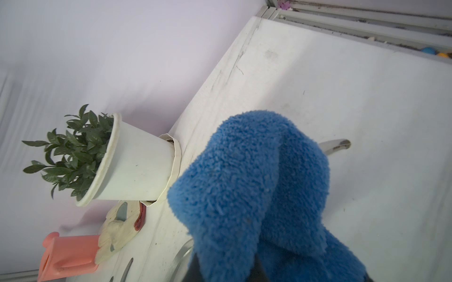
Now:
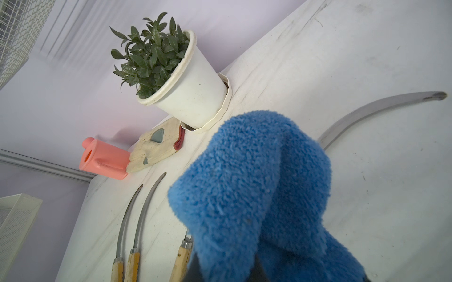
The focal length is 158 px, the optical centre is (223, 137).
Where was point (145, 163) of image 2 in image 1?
[112, 250]
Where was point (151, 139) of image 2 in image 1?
[116, 218]
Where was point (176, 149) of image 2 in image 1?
[137, 229]
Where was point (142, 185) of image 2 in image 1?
[112, 277]
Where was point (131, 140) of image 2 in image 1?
[100, 218]
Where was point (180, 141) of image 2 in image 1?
[142, 218]
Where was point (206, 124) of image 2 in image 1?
[160, 195]
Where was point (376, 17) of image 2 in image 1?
[282, 62]
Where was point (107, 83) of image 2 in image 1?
hidden
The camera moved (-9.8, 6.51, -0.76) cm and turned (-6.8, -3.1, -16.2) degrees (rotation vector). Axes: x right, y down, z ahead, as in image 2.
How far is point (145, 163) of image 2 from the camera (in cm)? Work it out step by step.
Same point in image 1: (112, 250)
Lens distortion: small, but non-square pixels can throw off triangulation
Depth ≈ 46.2 cm
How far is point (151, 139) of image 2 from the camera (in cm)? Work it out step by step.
Same point in image 1: (116, 218)
Lens distortion: small, but non-square pixels can throw off triangulation
Depth ≈ 50.6 cm
